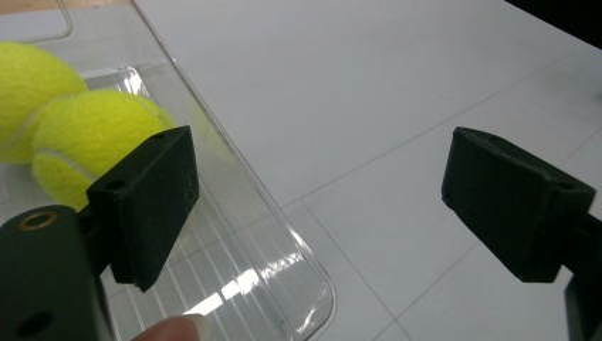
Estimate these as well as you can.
point [209, 78] behind point [524, 213] (depth)	0.194 metres
estimated depth of point [14, 125]	0.152 metres
point [402, 191] depth (from camera)	0.224 metres
point [503, 218] ↔ point [365, 43] distance	0.318 metres
nearer item, point [503, 218] vs point [365, 43]	point [503, 218]
depth at point [247, 117]	0.243 metres
